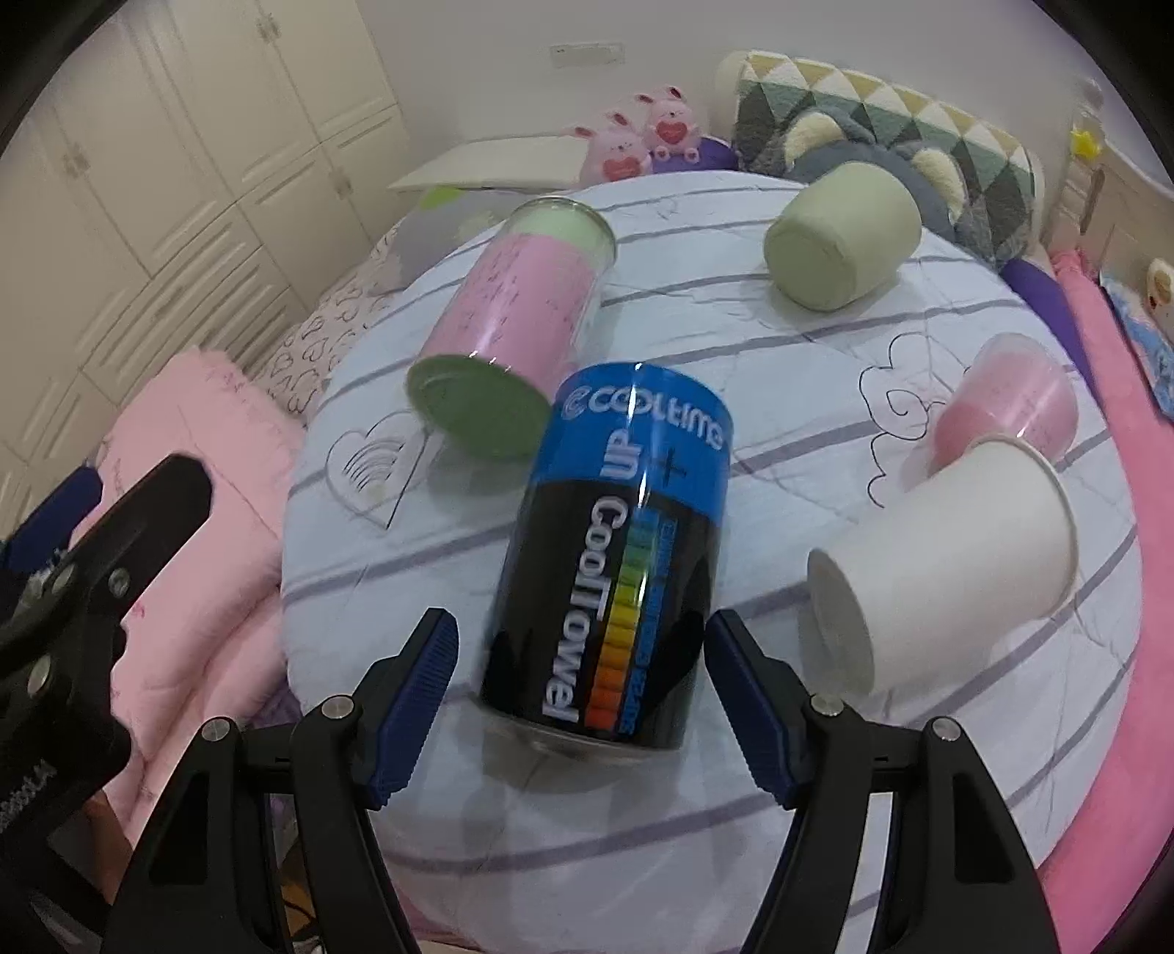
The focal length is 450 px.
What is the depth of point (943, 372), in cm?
18.8
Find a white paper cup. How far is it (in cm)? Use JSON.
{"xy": [882, 610], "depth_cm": 9.9}
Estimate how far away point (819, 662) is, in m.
0.140
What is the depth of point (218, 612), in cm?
45.7
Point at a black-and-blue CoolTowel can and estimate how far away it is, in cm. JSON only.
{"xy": [596, 624], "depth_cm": 10.0}
